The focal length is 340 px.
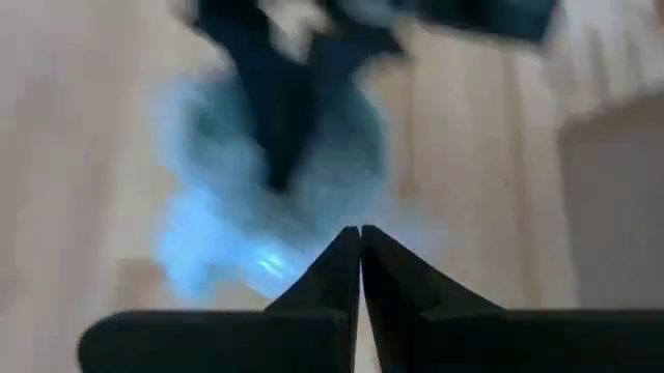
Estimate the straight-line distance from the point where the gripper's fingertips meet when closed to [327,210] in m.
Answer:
0.14

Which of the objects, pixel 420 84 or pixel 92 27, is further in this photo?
pixel 420 84

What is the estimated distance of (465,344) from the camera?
0.04m

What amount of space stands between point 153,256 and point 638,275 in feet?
1.11

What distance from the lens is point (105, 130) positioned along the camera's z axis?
0.734 ft

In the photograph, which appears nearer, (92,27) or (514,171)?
(92,27)

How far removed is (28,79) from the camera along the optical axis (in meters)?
0.22

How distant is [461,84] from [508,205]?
11.9cm

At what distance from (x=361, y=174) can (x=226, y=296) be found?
0.432 ft

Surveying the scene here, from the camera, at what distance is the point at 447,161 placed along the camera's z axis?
0.29m

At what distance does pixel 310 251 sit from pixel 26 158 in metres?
0.19

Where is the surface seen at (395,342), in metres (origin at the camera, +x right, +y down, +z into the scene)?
(0.013, 0.032, 0.070)

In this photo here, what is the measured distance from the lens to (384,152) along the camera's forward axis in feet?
0.90

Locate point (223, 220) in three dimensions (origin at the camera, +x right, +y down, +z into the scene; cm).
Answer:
(-7.4, 2.2, 23.2)

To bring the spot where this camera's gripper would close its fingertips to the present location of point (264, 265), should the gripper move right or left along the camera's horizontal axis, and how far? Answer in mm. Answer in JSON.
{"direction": "left", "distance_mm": 57}

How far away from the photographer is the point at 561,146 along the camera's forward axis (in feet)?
1.01

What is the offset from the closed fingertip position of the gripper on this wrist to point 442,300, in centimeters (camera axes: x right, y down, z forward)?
(1.0, 0.2, -4.8)

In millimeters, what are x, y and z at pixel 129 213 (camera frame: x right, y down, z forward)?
(-131, 17, 217)

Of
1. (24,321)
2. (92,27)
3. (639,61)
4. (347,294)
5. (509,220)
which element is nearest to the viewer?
(347,294)

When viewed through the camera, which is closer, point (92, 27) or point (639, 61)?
point (92, 27)

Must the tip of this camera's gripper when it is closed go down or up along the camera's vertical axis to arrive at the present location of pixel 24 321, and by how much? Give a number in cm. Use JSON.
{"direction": "down", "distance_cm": 5.8}

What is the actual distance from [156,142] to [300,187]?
10.4 centimetres

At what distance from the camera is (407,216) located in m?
0.27

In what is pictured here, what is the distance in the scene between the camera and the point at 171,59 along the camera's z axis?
24.6cm

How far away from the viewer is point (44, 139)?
0.699 feet

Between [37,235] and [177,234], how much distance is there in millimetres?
78

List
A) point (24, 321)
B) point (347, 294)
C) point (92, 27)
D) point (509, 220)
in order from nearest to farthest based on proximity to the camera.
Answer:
point (347, 294) → point (24, 321) → point (92, 27) → point (509, 220)
